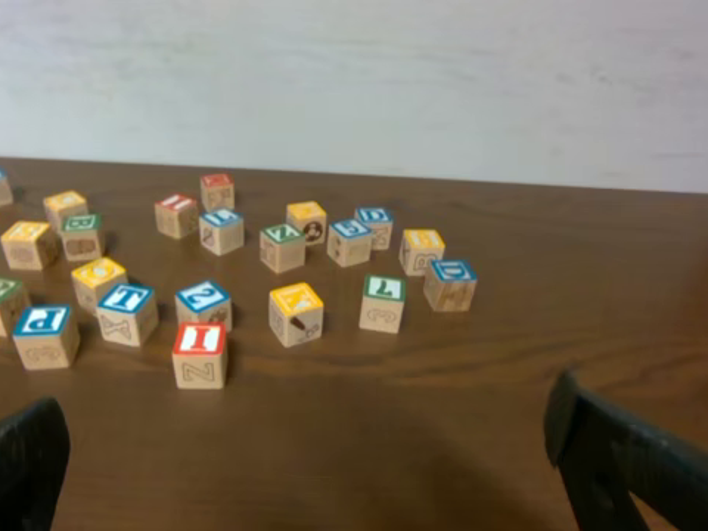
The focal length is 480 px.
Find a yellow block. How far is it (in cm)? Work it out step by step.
Location: (297, 300)
Edge pixels: (278, 304), (314, 293)
Apparent span = √((314 - 278)² + (304 - 293)²) = 38 px
True span ≈ 2.8 cm
Distance from the camera = focal length · true span / apparent span = 480 · 2.8 / 38 = 35.4 cm
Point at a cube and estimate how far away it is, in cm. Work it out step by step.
Location: (47, 329)
Edge pixels: (46, 306), (46, 369)
Apparent span = 369 - 306 = 63 px
True span ≈ 4.1 cm
Distance from the camera = focal length · true span / apparent span = 480 · 4.1 / 63 = 31.2 cm
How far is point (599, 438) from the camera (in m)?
0.08
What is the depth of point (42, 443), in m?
0.08
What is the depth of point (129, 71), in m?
0.55
